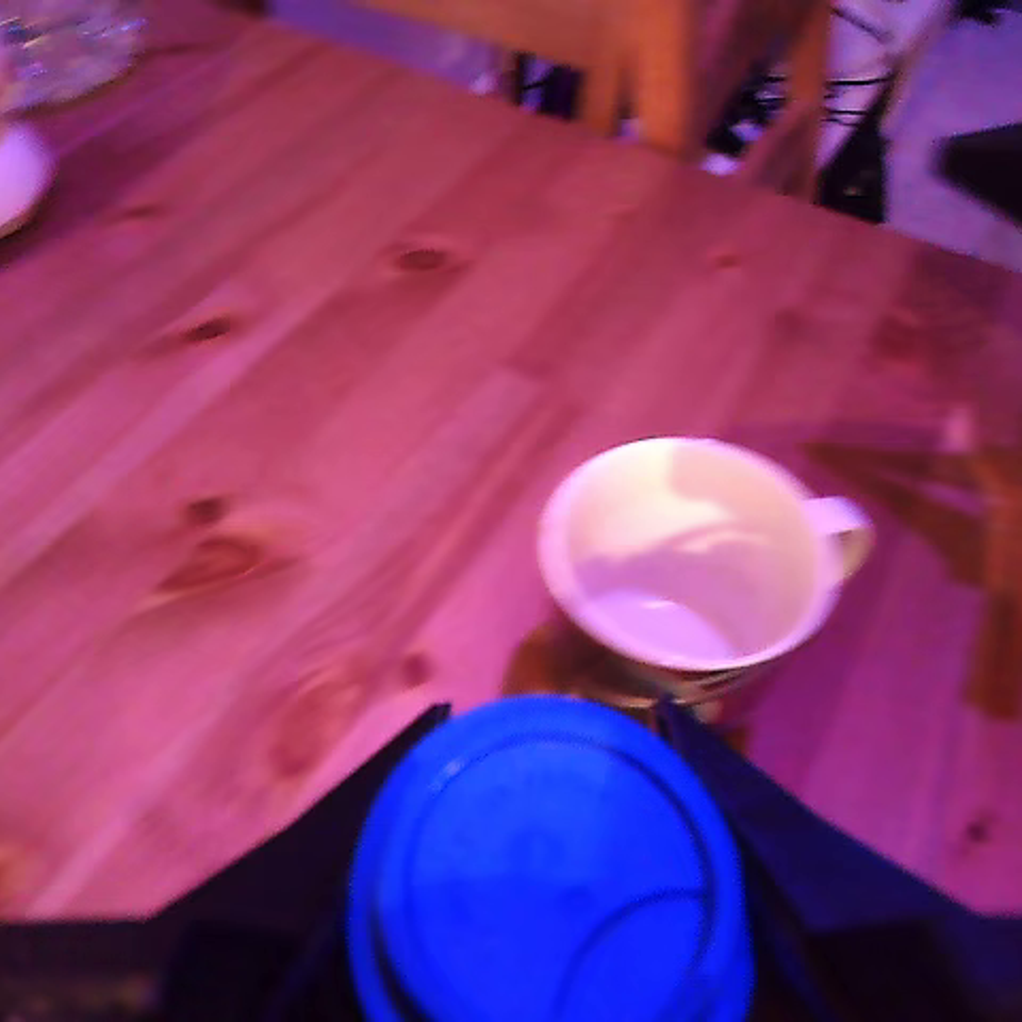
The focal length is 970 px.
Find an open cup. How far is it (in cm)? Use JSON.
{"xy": [701, 556], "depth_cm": 32.3}
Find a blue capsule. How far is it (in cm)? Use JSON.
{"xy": [548, 863], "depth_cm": 8.0}
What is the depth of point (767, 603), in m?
0.307
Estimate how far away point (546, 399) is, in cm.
42.1
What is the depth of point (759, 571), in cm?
30.9
